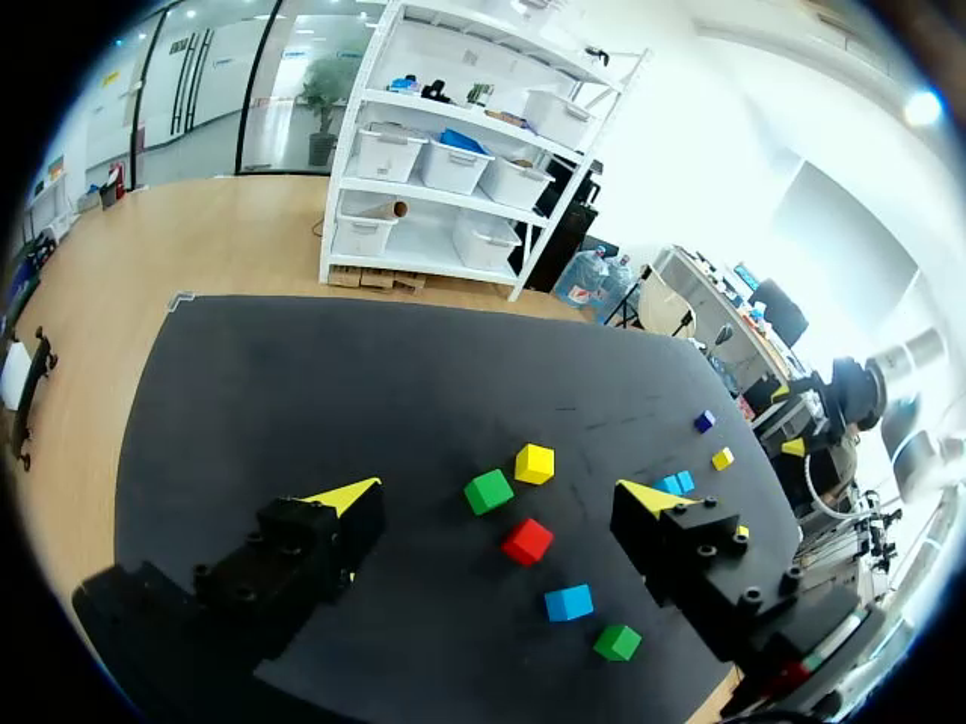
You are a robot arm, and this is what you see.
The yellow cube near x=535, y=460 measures 4 cm across.
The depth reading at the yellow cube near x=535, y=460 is 31 cm.
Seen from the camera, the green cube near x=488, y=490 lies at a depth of 26 cm.
